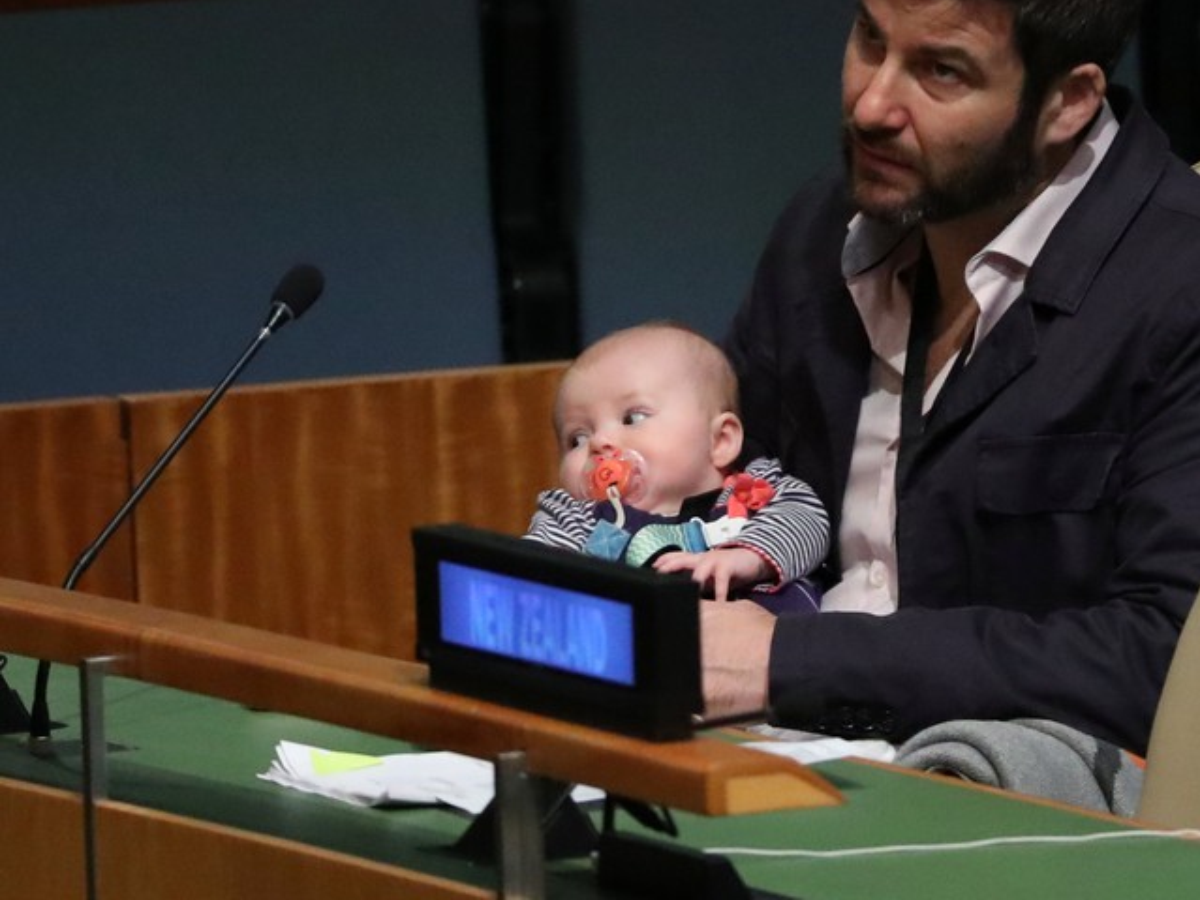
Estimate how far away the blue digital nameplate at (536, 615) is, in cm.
574.4
